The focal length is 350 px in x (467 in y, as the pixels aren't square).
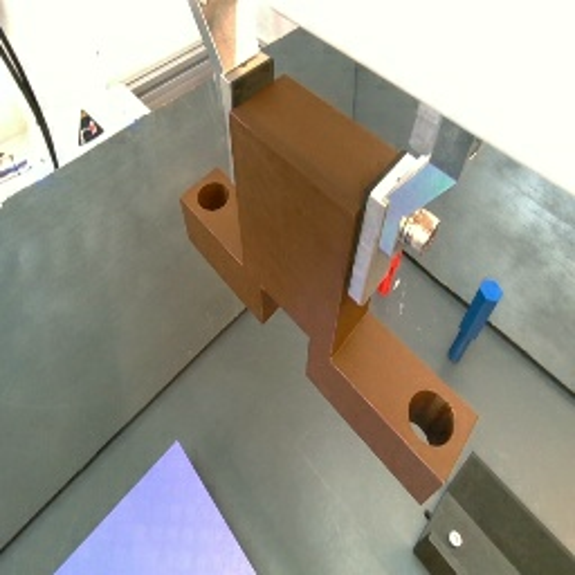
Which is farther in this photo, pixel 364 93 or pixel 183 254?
pixel 364 93

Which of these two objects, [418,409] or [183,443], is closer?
[418,409]

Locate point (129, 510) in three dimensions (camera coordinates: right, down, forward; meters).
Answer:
(-0.130, 0.143, 0.300)

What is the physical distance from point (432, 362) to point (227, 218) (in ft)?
1.02

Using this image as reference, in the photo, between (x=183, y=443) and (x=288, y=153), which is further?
(x=183, y=443)

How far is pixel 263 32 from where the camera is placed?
2.712 feet

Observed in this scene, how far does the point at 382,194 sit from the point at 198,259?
1.104 ft

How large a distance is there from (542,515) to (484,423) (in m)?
0.08

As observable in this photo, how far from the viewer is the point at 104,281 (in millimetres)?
369

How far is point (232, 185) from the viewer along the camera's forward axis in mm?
235

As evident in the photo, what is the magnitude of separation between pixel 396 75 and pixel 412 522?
353 millimetres

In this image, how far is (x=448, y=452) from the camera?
6.14 inches

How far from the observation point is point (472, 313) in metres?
0.37

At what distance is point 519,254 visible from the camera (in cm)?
42.3

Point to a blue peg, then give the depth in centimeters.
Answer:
[475, 320], 36.4 centimeters

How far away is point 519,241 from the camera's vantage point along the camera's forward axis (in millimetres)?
423

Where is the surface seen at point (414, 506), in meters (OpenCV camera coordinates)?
(0.134, 0.162, 0.349)

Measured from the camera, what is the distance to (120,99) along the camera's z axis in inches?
24.75
